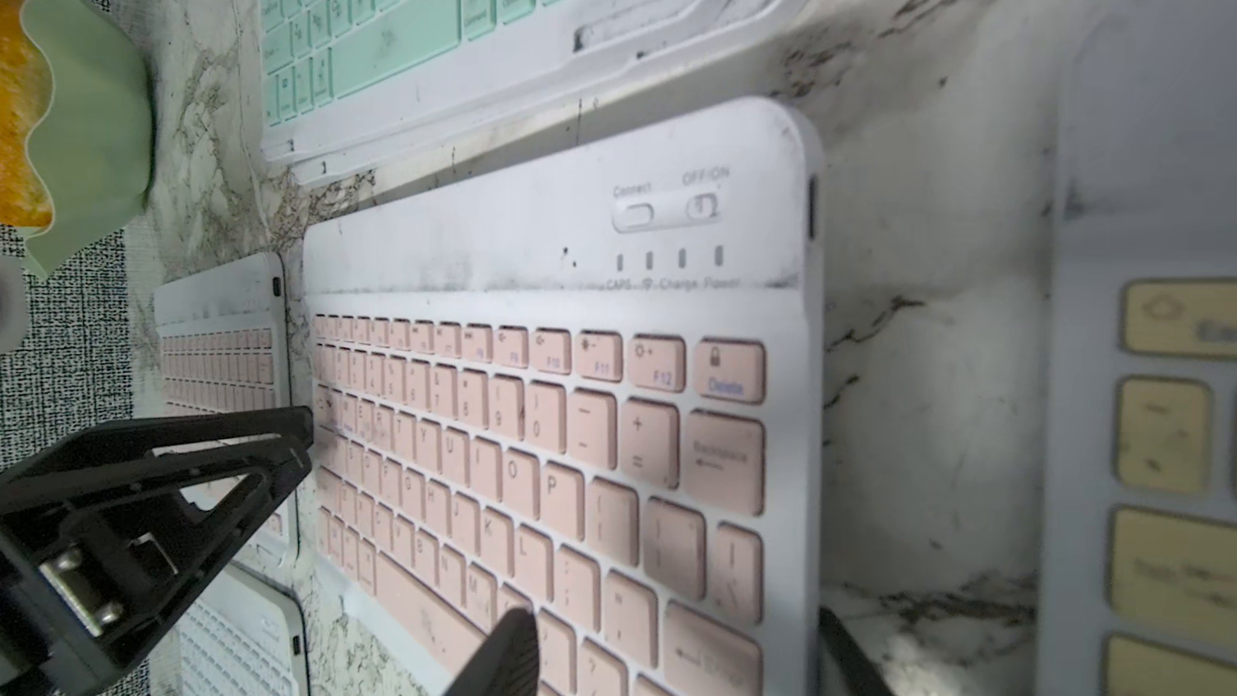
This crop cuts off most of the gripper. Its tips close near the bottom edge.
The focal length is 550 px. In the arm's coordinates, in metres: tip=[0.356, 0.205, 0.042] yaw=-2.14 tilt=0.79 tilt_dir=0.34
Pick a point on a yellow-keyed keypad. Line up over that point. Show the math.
Yellow-keyed keypad: at (1190, 571)
Where the gripper would land: (701, 627)
Offset right in the picture ≈ 0.067 m
Offset up in the picture ≈ 0.021 m
Picture right, in the arm's axes = (cos(yaw), sin(yaw)) = (cos(-2.14), sin(-2.14)) = (-0.539, -0.842)
Picture up, in the arm's axes = (-sin(yaw), cos(yaw)) = (0.842, -0.539)
Move = offset right × picture right + offset up × picture up = 0.067 × (-0.539, -0.842) + 0.021 × (0.842, -0.539) = (-0.018, -0.068) m
Goal = tip + move = (0.356, 0.205) + (-0.018, -0.068) = (0.338, 0.137) m
Length of the move = √((-0.018)² + (-0.068)²) = 0.070 m
Already lined up (within 0.02 m)? 0.070 ≥ 0.02, so no
